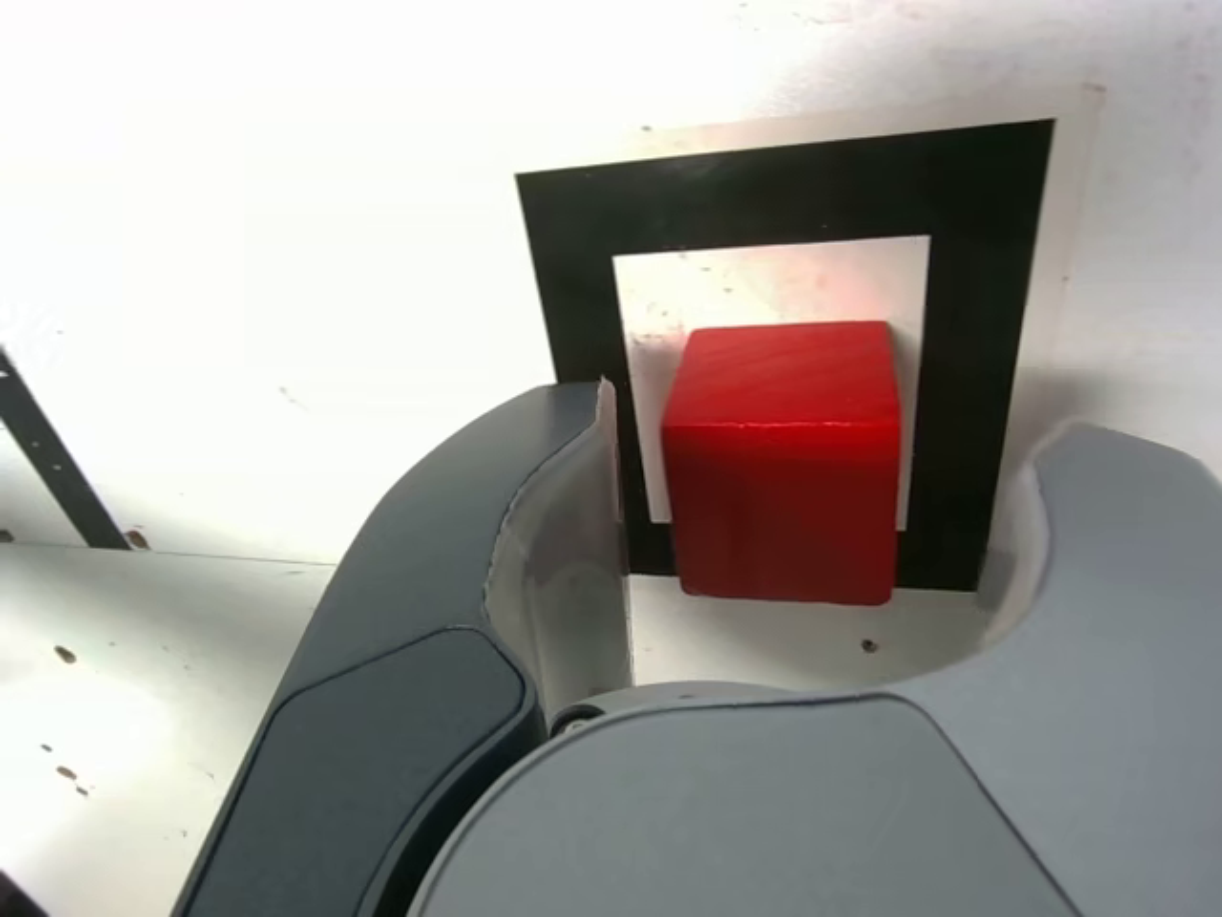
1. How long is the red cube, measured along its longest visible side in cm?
Maybe 5.5 cm.
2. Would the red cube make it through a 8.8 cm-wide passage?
yes
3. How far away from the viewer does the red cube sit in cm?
12.5 cm from the camera.
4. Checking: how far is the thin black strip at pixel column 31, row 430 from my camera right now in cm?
About 23.4 cm.
